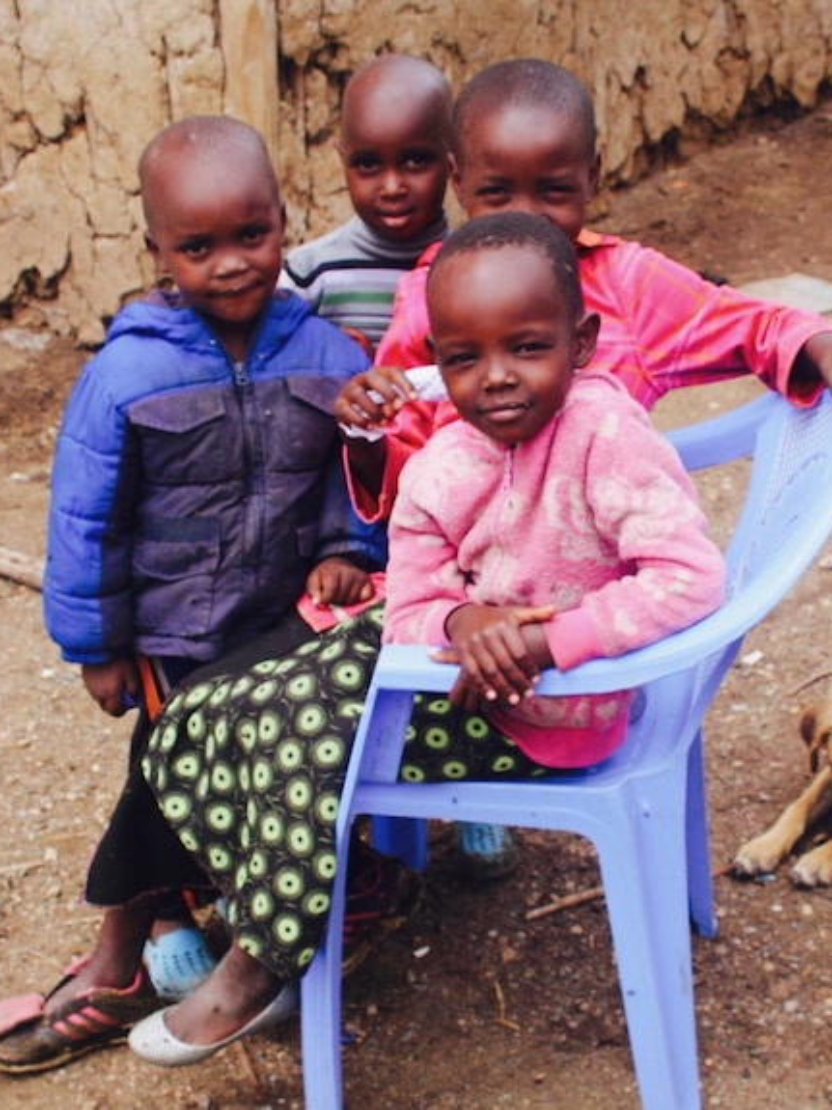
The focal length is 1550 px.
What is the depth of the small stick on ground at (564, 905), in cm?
333.8
